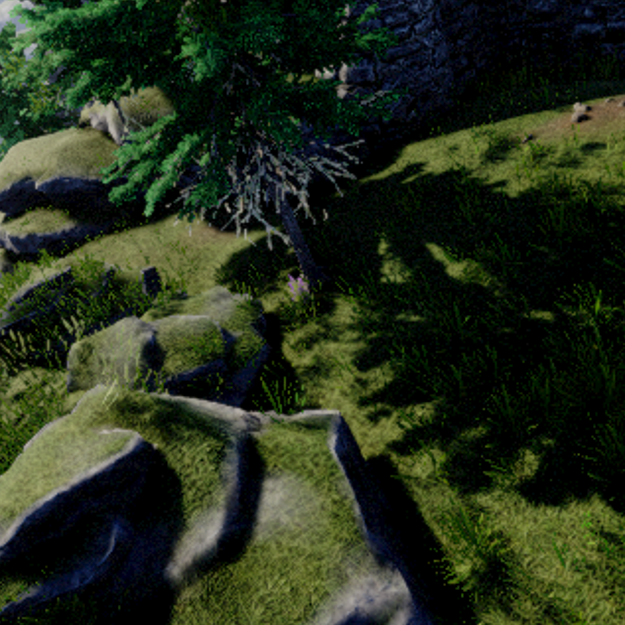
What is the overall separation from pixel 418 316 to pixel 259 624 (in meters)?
5.77

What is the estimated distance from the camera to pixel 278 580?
7339 mm

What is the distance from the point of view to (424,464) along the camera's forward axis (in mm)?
9176

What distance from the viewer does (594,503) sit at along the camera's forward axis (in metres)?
7.89

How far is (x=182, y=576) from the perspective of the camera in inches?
300

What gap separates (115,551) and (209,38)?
6.50 meters

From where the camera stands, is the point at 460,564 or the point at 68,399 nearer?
the point at 460,564

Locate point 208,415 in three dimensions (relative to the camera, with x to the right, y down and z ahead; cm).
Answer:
(-154, 141, 905)

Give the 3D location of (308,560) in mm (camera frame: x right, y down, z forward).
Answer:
(-108, 2704, 7416)

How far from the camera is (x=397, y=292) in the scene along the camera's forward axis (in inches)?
455

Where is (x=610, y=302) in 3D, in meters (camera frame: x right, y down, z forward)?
(4.20, -0.22, 9.79)

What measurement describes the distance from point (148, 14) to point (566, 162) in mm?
8267

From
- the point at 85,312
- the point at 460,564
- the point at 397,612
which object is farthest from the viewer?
the point at 85,312

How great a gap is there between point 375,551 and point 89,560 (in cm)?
332

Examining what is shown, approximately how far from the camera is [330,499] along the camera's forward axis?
26.1 feet

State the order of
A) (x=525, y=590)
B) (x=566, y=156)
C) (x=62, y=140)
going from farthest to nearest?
(x=62, y=140), (x=566, y=156), (x=525, y=590)

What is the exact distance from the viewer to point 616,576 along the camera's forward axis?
723cm

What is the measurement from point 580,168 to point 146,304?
29.5 feet

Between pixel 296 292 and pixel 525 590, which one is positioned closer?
pixel 525 590

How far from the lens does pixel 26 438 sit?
1090 cm

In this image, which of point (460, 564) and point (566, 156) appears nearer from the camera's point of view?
point (460, 564)

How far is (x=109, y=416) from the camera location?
9.04m

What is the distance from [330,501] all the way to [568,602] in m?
2.60
